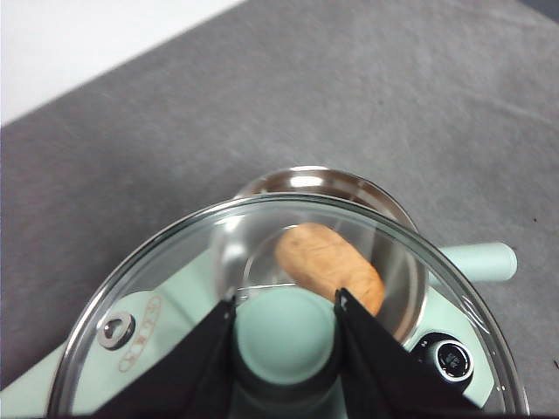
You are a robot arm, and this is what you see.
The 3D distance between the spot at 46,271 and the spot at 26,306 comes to 4 centimetres.
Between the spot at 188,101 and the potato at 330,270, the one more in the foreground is the potato at 330,270.
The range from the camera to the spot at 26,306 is 38 centimetres.
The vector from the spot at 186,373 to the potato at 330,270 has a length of 12 centimetres.
